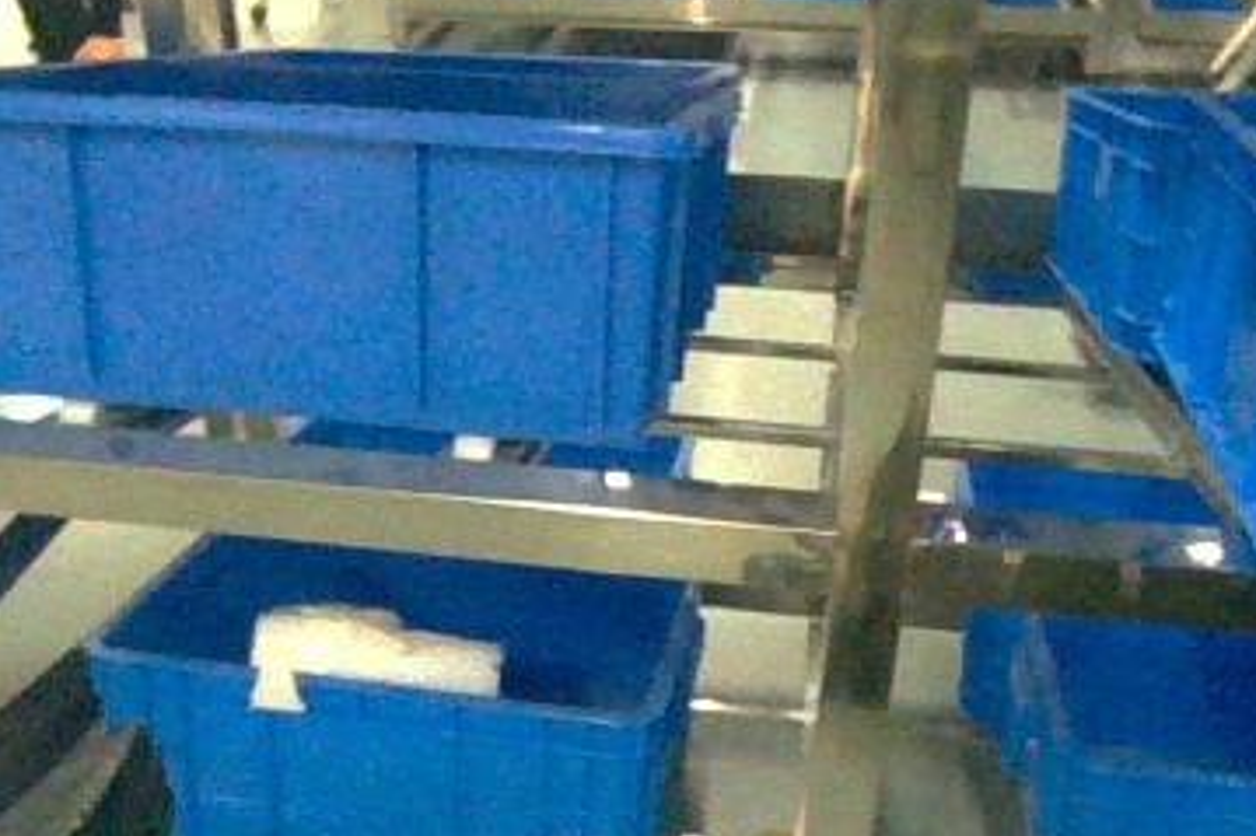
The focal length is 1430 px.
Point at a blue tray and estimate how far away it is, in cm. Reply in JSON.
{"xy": [526, 792], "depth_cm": 99.4}
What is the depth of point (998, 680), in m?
1.229
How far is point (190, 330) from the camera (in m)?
0.781
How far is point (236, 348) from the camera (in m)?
0.780
